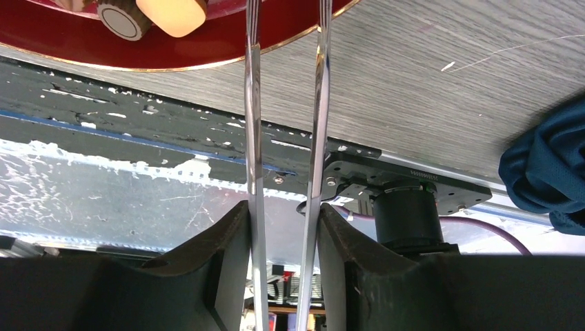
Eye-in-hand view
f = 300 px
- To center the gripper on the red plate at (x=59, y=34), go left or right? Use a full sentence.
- Compared with the jaws, the red plate at (x=59, y=34) is off to the left.
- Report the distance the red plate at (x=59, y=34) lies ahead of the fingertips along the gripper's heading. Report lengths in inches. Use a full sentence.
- Along where the gripper points, the separation between its tips and the red plate at (x=59, y=34) is 2.7 inches.
